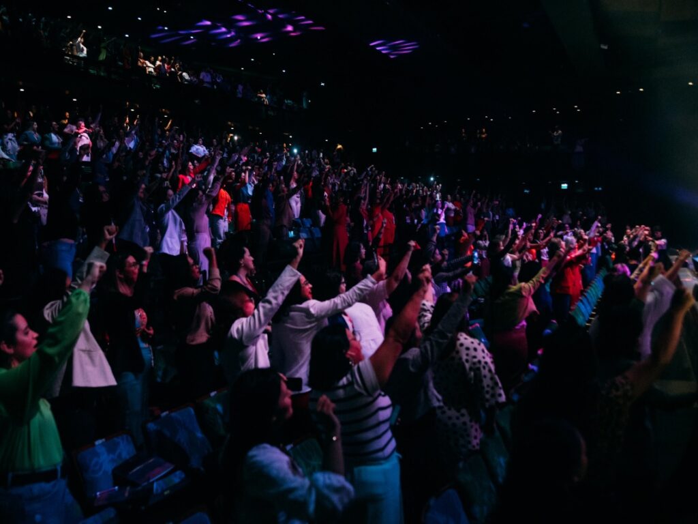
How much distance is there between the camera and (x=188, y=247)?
700 cm

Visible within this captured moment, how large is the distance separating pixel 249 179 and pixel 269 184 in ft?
6.77

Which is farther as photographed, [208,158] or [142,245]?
[208,158]

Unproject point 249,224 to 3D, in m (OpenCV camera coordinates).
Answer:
(-1.52, -0.58, 8.87)

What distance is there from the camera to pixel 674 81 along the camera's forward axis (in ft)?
63.1

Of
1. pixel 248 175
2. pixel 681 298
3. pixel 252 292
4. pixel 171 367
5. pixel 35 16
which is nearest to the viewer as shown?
pixel 681 298

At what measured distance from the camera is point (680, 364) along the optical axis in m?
3.23

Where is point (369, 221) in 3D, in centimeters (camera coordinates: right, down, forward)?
(38, -74, 1061)

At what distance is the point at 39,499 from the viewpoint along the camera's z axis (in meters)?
2.18

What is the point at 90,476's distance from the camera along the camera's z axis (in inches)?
110

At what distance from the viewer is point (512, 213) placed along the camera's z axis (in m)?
18.8

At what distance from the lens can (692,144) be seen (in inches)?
790

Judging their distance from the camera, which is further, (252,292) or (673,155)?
(673,155)

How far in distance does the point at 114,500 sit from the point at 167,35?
19451mm

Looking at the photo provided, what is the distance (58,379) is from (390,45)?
13.9 m

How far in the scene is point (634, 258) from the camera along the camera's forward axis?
29.9 feet

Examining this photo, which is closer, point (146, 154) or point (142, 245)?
point (142, 245)

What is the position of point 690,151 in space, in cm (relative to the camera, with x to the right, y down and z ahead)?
(1181, -383, 2019)

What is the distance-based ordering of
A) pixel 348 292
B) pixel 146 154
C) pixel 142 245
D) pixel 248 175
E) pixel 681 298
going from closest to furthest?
1. pixel 681 298
2. pixel 348 292
3. pixel 142 245
4. pixel 146 154
5. pixel 248 175

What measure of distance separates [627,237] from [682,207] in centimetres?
984

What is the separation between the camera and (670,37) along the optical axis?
13789mm

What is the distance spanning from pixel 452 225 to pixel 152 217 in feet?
27.9

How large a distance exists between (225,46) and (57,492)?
19816mm
